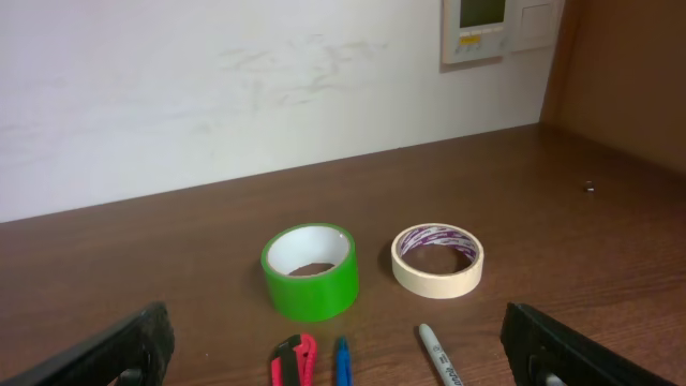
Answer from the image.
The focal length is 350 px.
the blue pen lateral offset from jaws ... right by 3 mm
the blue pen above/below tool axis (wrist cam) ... down by 162 mm
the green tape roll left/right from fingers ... left by 26 mm
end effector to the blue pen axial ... 112 mm
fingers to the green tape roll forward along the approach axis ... 167 mm
